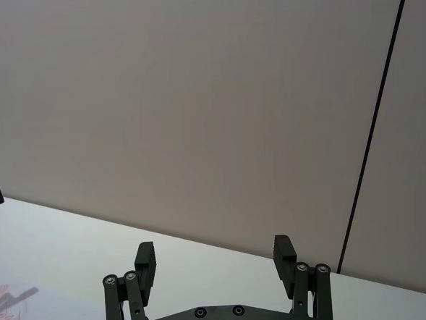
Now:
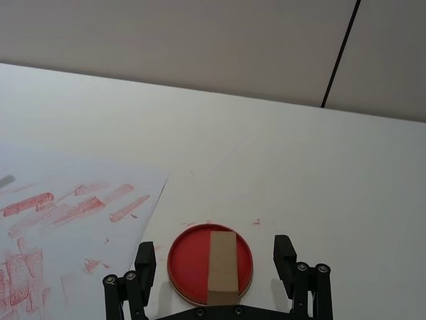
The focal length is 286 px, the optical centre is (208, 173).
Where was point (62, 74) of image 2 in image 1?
[111, 226]
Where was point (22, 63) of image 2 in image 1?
[81, 213]
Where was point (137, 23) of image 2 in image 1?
[177, 196]
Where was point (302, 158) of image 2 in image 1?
out of view
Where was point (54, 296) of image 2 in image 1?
out of view
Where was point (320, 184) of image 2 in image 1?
out of view
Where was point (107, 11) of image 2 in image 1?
[155, 185]
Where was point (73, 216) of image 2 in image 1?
out of view
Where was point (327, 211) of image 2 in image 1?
out of view
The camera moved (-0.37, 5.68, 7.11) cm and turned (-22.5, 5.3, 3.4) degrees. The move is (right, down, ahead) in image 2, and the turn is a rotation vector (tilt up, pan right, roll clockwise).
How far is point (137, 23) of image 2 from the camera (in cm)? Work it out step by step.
In image 1: (177, 196)
Lens distortion: small
With the camera's turn undone = (177, 196) rotated by (22.5, -5.3, -3.4) degrees = (145, 83)
Shift in y = 83 − 23 = 60 px
Pixels from centre = 83 − 173 = -90 px
Depth = (focal length × move down − pixels from centre × move ahead) ÷ shift = (286 × 5.68 − (-90) × 7.11) ÷ 60 = (1624.48 − (-639.9)) ÷ 60 = 2264.38 ÷ 60 = 37.7 cm
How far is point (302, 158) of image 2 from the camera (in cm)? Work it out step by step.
In image 1: out of view, so can't triangulate
Depth ≈ 30.8 cm
